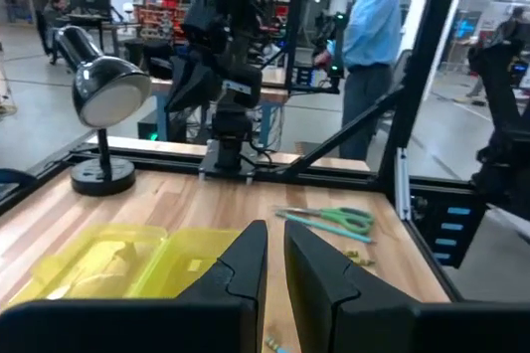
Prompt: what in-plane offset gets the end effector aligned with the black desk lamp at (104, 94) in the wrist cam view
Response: That's 224 millimeters left and 15 millimeters up.

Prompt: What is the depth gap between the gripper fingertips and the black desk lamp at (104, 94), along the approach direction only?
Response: Approx. 389 millimeters.

